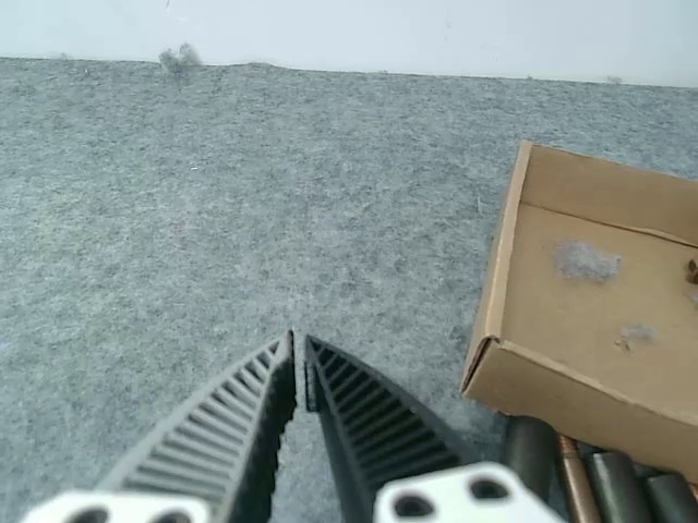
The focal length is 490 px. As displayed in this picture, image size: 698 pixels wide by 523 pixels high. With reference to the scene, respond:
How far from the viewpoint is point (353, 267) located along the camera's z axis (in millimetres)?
249

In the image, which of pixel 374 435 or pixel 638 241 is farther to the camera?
pixel 638 241

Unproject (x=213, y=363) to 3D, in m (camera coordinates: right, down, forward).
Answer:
(-0.054, 0.044, 0.209)

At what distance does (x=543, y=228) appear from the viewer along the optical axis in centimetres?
27.6

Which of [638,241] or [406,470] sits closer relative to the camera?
[406,470]

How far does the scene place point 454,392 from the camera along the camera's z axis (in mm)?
211

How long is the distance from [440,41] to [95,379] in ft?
1.131

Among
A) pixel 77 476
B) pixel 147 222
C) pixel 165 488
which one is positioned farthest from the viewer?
pixel 147 222

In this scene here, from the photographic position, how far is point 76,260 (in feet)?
0.801

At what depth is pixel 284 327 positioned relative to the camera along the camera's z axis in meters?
0.221

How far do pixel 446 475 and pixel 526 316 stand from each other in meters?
0.170

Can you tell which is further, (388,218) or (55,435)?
(388,218)

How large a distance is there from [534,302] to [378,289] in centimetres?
7.4

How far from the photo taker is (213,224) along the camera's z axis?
264 millimetres

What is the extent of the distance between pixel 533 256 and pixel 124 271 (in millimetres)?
206

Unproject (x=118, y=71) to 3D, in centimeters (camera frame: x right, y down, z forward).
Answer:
(-16.6, -14.1, 37.3)

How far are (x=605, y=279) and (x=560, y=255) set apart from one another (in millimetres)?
24

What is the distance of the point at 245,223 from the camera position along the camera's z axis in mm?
266

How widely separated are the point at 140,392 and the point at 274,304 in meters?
0.066

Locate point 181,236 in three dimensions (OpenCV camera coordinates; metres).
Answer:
(-0.082, -0.012, 0.257)

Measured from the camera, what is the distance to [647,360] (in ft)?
0.718

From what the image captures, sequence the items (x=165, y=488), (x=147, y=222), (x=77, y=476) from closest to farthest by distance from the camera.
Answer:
(x=165, y=488) < (x=77, y=476) < (x=147, y=222)

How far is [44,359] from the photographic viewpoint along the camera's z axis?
0.684ft
